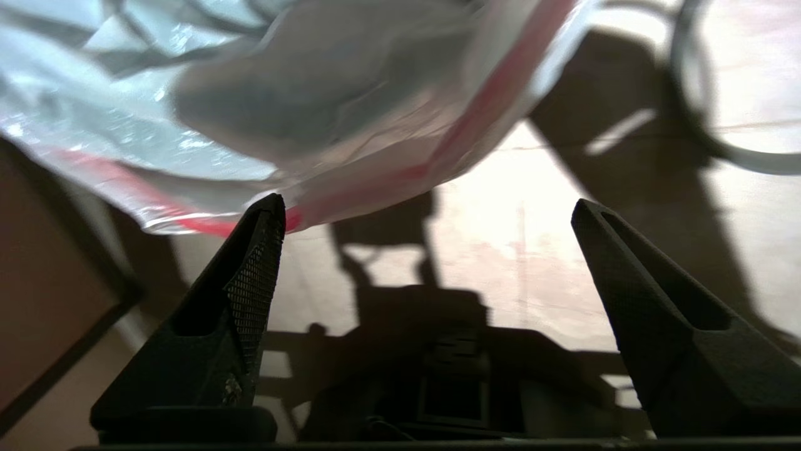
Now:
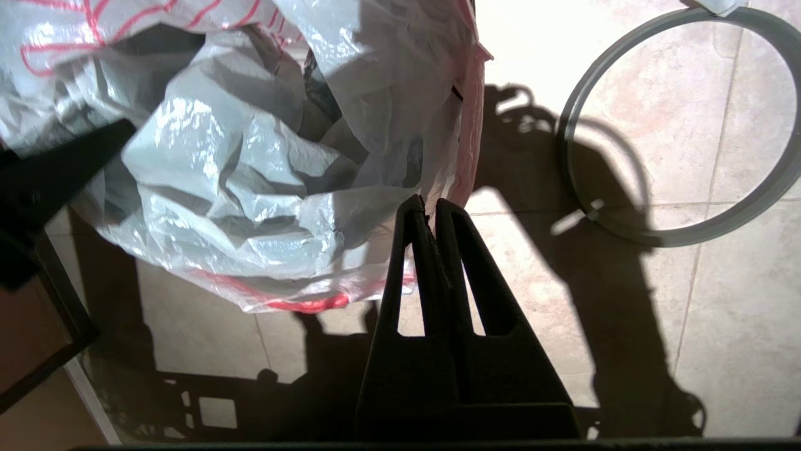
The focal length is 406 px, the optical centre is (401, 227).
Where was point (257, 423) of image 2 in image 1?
[312, 373]
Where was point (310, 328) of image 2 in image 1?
[359, 281]
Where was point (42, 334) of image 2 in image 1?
[88, 297]
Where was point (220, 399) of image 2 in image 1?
[273, 351]
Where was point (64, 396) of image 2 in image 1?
[122, 352]
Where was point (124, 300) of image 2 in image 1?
[163, 259]
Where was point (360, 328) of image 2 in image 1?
[414, 280]
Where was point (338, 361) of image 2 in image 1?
[391, 313]
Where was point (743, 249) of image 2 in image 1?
out of view
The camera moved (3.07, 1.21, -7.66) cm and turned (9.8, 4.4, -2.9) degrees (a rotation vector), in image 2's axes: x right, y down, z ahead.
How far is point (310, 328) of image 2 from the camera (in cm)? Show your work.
In image 1: (359, 281)
Lens distortion: small
Without the rotation = (359, 281) rotated by (-9.8, -4.4, 2.9) degrees = (320, 352)
Disparity in y = 352 − 328 = 24 px
Pixels from centre = 352 − 227 = 125 px
Depth = (focal length × move down − pixels from centre × move ahead) / disparity = (406 × 1.21 − 125 × (-7.66)) / 24 = (491.26 − (-957.5)) / 24 = 1448.76 / 24 = 60.4 cm
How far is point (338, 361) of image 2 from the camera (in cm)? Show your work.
In image 1: (391, 313)
Lens distortion: small
Without the rotation = (391, 313) rotated by (-9.8, -4.4, 2.9) degrees = (352, 388)
Disparity in y = 388 − 361 = 27 px
Pixels from centre = 388 − 227 = 161 px
Depth = (focal length × move down − pixels from centre × move ahead) / disparity = (406 × 1.21 − 161 × (-7.66)) / 27 = (491.26 − (-1233.26)) / 27 = 1724.52 / 27 = 63.9 cm
